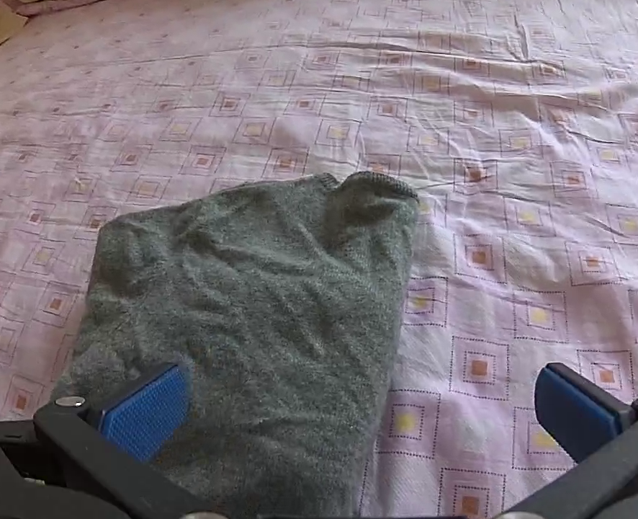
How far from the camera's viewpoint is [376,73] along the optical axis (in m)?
0.538

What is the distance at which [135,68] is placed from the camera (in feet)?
2.097

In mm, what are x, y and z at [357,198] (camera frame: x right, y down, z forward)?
(27, -42, 373)

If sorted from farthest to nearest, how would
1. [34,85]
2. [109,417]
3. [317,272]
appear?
[34,85], [317,272], [109,417]

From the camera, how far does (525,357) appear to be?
0.319 m

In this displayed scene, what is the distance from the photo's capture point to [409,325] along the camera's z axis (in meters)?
0.343

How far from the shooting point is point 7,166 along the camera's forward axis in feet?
1.802

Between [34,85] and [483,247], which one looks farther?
[34,85]

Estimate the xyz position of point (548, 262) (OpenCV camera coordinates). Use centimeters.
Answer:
(16.1, 0.3, 35.6)

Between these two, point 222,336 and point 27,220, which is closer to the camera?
point 222,336

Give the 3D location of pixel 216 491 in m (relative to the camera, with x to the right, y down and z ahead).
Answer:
(-0.054, 0.118, 0.256)

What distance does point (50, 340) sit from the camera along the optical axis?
0.385m

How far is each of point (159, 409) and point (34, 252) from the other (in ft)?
1.323

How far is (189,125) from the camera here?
20.77 inches

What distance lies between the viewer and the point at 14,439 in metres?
0.080

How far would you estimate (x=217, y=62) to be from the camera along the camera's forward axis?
605 millimetres

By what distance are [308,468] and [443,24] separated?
541mm

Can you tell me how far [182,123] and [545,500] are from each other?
20.82 inches

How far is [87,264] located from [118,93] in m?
0.275

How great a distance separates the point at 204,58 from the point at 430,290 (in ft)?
1.416

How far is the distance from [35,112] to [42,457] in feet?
2.171

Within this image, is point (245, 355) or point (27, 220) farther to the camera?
point (27, 220)

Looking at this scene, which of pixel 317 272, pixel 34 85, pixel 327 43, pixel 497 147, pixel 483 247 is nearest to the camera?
pixel 317 272
